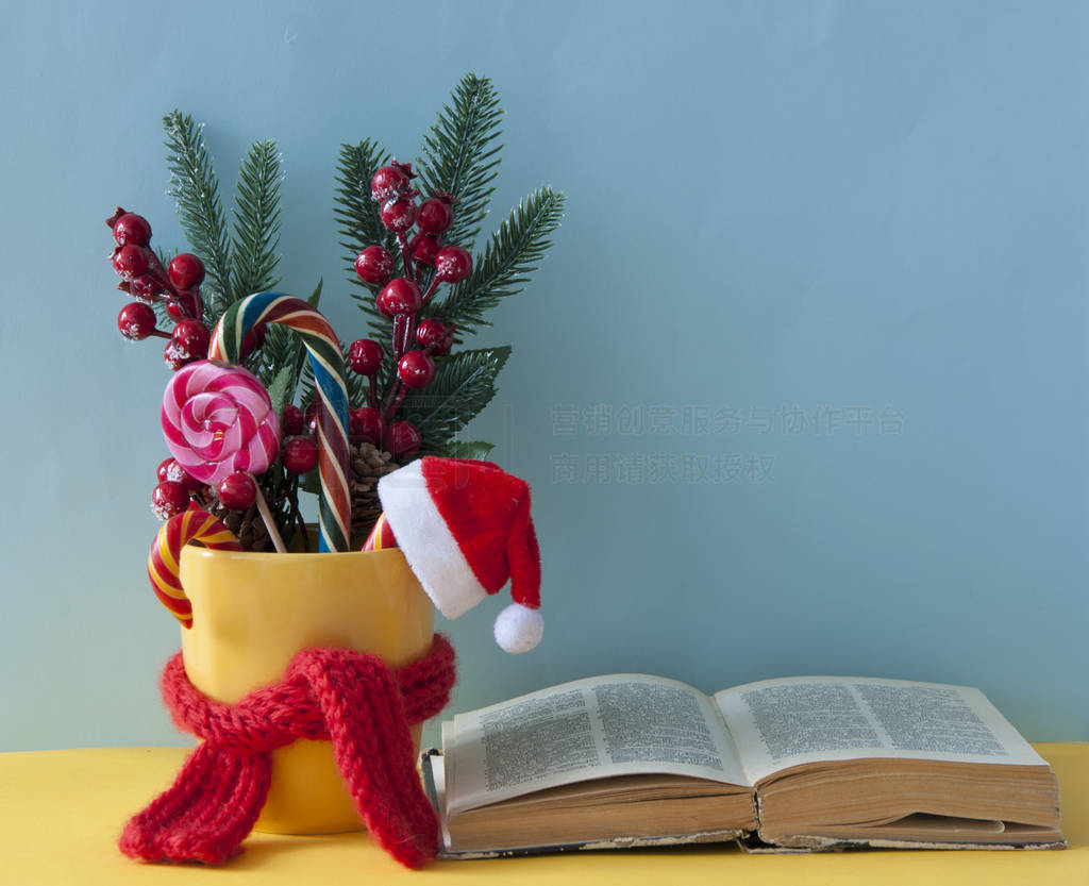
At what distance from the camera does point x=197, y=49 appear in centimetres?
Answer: ~68.5 cm
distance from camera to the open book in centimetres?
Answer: ~59.3 cm
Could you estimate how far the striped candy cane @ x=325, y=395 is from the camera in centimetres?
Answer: ~58.3 cm
